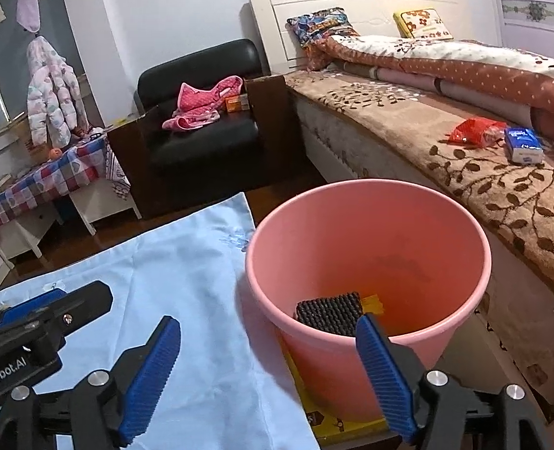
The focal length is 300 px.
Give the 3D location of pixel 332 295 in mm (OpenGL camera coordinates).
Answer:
(77, -96, -397)

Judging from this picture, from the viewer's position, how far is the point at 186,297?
0.294m

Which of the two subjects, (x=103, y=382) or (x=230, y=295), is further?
(x=230, y=295)

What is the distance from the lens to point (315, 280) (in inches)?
14.69

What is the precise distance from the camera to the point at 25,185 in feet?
4.252

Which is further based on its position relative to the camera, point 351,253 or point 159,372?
point 351,253

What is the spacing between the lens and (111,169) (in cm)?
134.0

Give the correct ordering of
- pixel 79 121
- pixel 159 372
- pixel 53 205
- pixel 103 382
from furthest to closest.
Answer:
pixel 53 205 > pixel 79 121 > pixel 159 372 > pixel 103 382

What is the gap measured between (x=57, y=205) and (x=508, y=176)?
99.90 inches

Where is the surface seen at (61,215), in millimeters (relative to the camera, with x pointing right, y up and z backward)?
(-1708, 102, -1913)

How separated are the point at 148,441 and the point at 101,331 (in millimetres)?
152

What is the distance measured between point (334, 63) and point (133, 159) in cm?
117.6

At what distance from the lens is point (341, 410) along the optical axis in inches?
11.81

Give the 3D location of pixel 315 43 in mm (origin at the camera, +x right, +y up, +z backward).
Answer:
(219, 1016, -1426)

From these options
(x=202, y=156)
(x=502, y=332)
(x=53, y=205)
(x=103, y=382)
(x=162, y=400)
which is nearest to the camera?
(x=103, y=382)

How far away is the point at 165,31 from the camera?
1.606 meters

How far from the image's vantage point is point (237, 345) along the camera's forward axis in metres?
0.221

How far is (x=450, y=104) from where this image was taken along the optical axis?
0.582 m

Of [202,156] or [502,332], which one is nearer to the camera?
[502,332]

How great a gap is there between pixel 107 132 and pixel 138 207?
17.83 inches

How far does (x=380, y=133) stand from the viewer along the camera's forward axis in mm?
588

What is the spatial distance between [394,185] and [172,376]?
0.989 ft

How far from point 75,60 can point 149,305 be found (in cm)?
219.5
